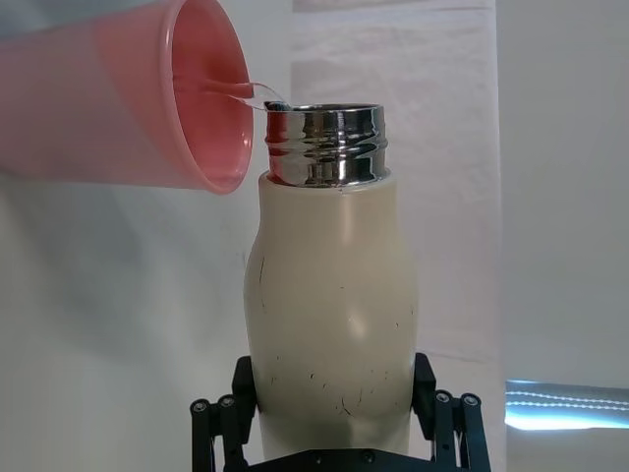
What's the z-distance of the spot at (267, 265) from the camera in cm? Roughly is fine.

13 cm.

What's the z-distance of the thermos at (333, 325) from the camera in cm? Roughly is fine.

13 cm.

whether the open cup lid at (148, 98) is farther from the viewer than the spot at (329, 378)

No.

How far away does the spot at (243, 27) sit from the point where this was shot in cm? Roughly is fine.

39 cm.

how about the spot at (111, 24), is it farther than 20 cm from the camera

No.

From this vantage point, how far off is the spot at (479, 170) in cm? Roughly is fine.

57 cm.

